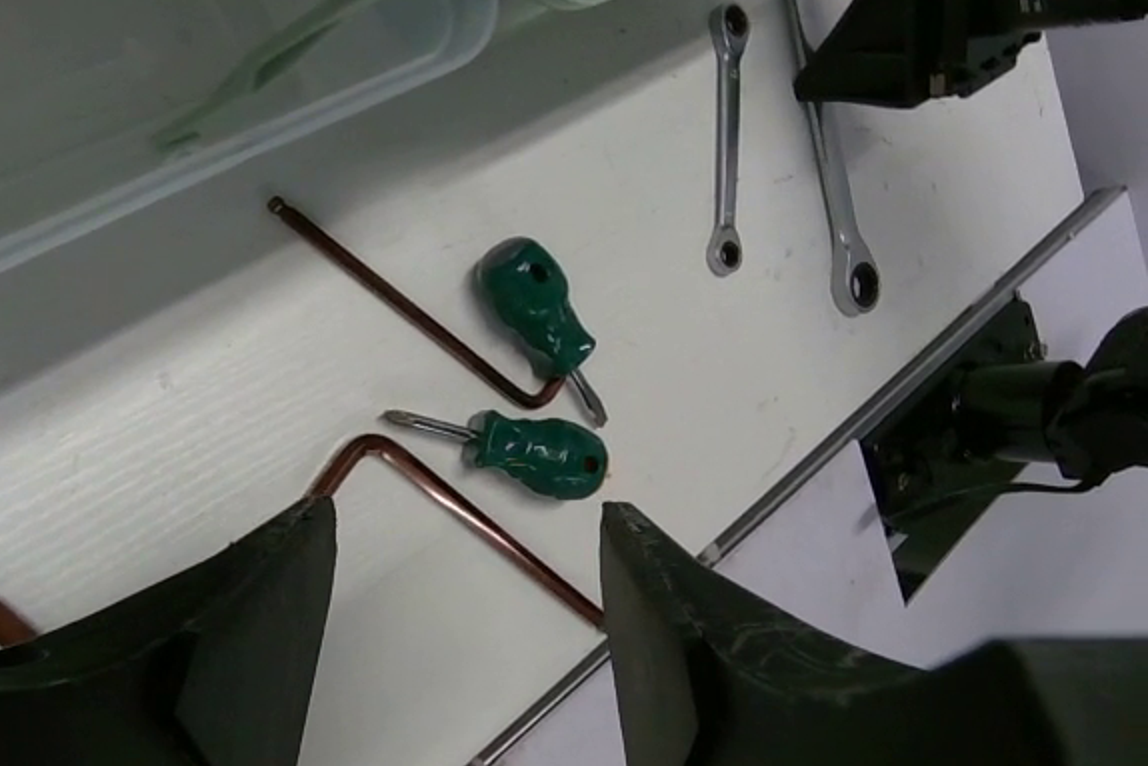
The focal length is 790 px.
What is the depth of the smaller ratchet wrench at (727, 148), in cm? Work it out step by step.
Physical span ≈ 14.2 cm
Opposite edges: (726, 275), (729, 5)
Span in the image = √((729 − 726)² + (275 − 5)²) = 270 px
Distance from the camera = focal length × physical span / span in the image = 790 × 14.2 / 270 = 41.5 cm
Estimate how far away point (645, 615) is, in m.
0.105
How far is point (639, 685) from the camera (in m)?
0.111
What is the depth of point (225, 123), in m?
0.186
